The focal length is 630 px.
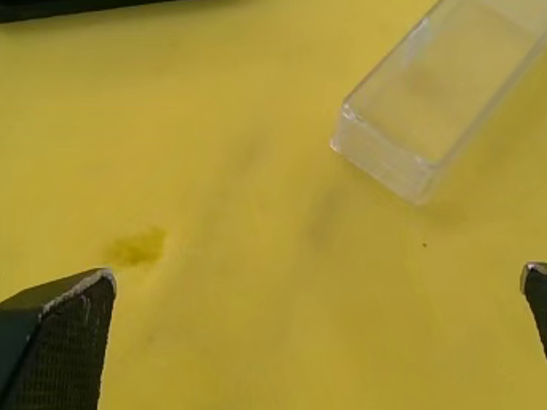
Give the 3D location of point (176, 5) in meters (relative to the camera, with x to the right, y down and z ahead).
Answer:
(-0.037, -0.074, 0.234)

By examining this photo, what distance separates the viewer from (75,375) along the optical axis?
8.2 centimetres

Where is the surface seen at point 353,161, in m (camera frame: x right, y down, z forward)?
(0.026, -0.014, 0.204)

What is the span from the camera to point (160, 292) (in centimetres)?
17.7

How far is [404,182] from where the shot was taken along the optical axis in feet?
0.652

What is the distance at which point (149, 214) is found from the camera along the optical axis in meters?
0.190

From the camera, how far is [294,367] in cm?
16.9

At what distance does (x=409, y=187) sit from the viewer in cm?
19.9

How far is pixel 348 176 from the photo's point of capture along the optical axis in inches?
7.99

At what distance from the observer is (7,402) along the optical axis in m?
0.061

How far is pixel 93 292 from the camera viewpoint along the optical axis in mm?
91

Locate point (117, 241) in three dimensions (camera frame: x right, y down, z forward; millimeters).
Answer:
(-47, 11, 184)
